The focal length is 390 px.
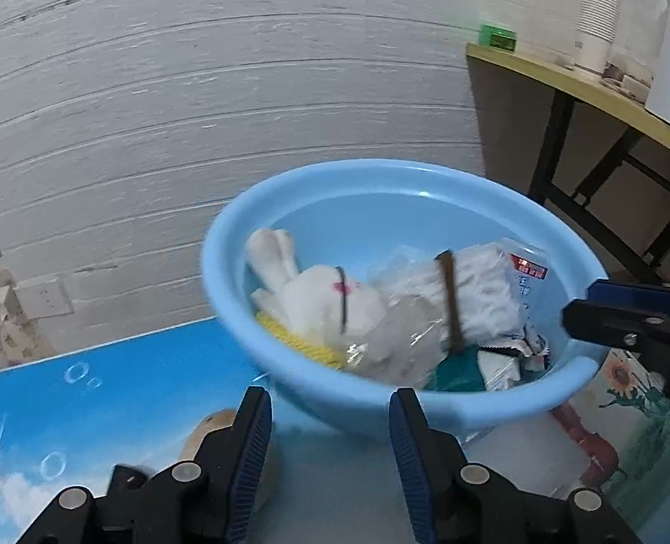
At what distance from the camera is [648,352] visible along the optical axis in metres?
0.113

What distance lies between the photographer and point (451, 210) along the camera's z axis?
32.5 cm

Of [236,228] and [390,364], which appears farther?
[236,228]

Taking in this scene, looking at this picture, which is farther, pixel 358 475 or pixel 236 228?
pixel 236 228

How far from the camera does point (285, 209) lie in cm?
29.3

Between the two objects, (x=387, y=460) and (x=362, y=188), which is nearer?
(x=387, y=460)

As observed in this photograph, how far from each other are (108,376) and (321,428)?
0.533ft

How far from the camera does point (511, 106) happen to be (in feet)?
2.255

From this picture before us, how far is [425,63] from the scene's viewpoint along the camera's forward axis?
592 millimetres

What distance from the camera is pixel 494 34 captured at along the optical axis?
53.2 centimetres

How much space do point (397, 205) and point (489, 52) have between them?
41.9 centimetres

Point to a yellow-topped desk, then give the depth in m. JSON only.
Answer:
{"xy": [612, 95], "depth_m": 0.342}

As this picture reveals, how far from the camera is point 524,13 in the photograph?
0.559 metres

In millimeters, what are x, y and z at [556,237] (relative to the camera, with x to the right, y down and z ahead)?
(166, -28, 258)

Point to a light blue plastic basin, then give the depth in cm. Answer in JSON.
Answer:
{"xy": [485, 406], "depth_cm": 13.3}

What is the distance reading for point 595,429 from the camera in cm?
22.2

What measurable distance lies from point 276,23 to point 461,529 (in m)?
0.611

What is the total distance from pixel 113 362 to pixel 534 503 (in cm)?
28.9

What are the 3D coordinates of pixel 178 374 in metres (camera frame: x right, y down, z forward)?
(-0.112, 0.072, 0.256)

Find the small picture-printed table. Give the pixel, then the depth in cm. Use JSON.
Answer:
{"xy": [21, 445], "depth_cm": 18.9}

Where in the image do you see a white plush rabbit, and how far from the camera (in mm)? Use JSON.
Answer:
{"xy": [327, 294], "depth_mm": 230}
